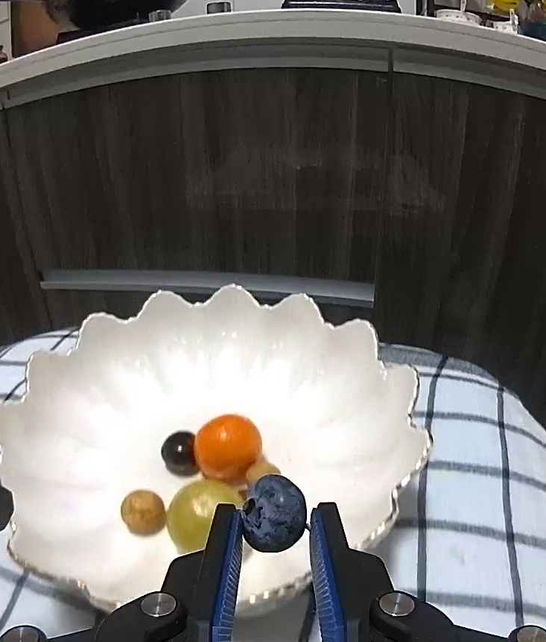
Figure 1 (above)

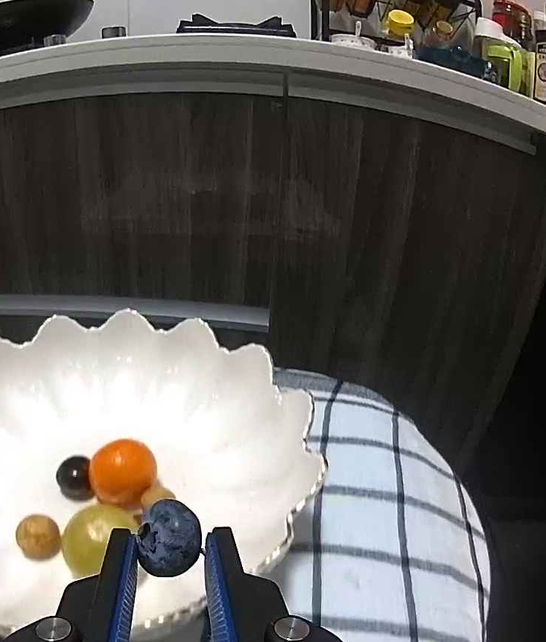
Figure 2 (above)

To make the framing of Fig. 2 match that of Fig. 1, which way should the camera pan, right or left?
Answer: Left
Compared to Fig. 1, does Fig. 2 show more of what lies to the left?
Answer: No
